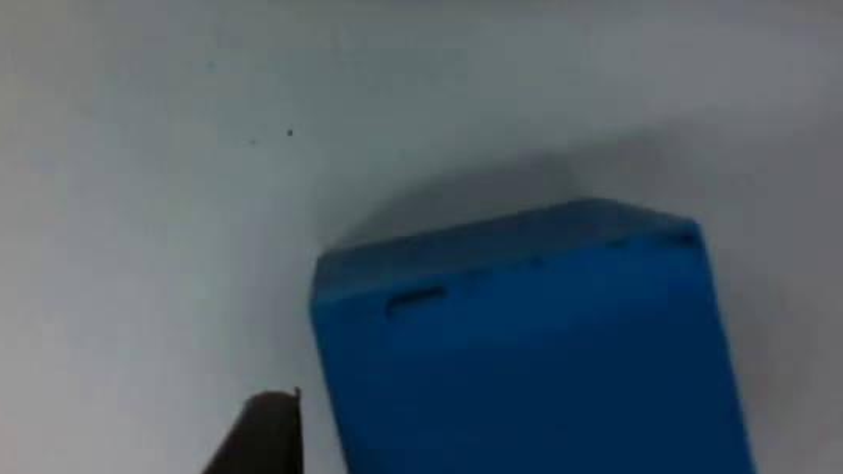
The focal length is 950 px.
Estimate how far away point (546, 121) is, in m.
0.17
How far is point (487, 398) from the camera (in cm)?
11.9
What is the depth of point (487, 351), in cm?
11.9
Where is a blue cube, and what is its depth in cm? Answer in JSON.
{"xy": [538, 385], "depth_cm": 11.9}
